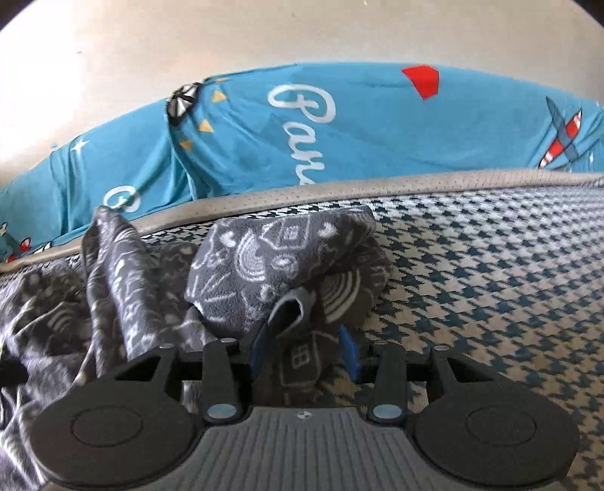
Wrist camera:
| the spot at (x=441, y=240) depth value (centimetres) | 24.9 |
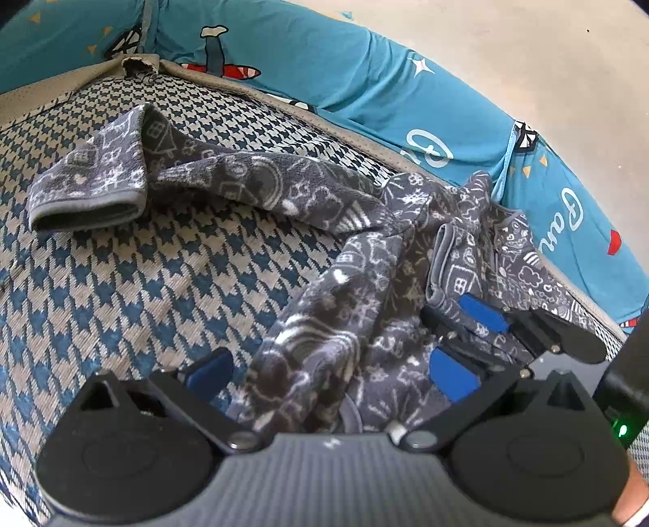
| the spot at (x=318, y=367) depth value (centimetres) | 15.5 |
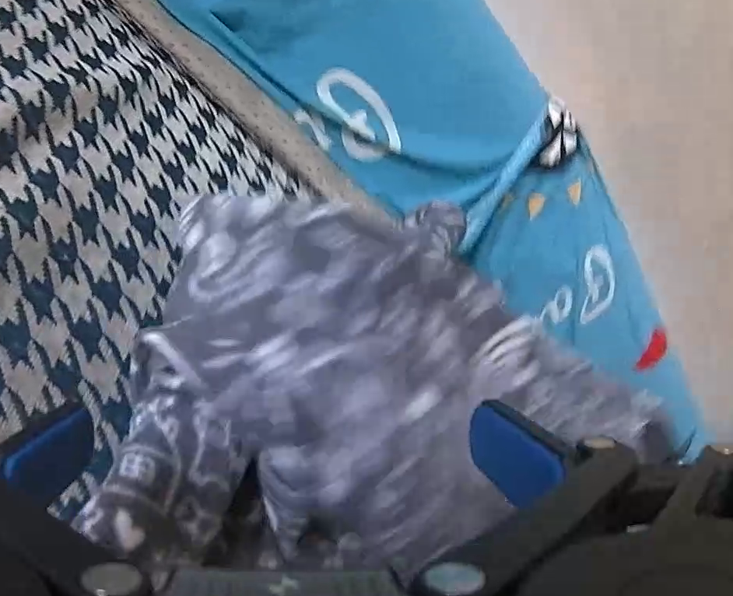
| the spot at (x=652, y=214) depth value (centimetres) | 61.7 |
